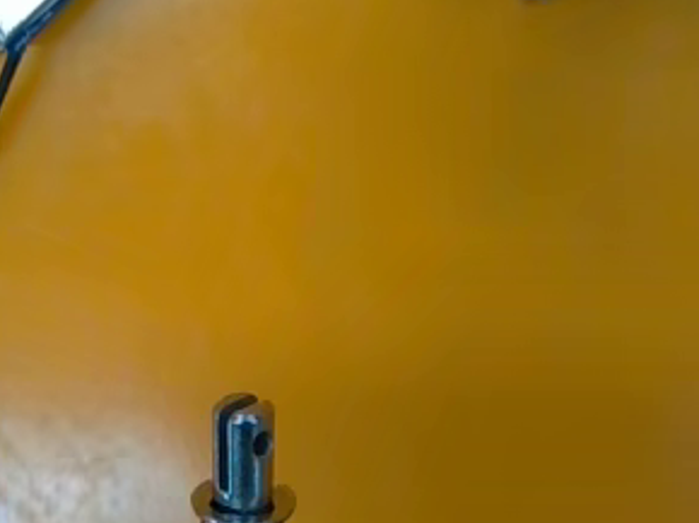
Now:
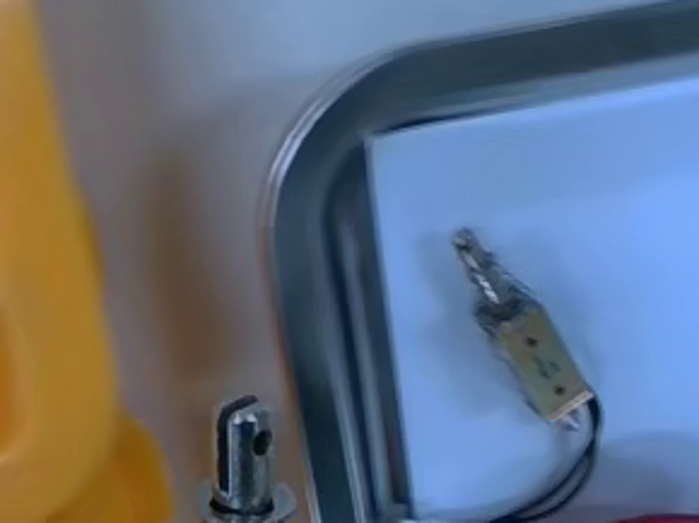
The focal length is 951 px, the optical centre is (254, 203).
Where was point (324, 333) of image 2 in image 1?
out of view
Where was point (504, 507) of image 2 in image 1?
out of view
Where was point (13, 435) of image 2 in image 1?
out of view
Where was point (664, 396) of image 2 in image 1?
out of view
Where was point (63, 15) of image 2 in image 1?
out of view
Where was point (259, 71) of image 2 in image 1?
out of view
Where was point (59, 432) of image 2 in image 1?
out of view
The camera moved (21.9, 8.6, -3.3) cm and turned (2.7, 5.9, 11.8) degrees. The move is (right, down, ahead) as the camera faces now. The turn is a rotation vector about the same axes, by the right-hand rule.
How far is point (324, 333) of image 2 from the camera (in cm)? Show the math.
In image 1: out of view, so can't triangulate
Depth by eye ≈ 20.9 cm
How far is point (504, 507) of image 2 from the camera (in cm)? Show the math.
In image 1: out of view, so can't triangulate
Depth by eye ≈ 25.1 cm
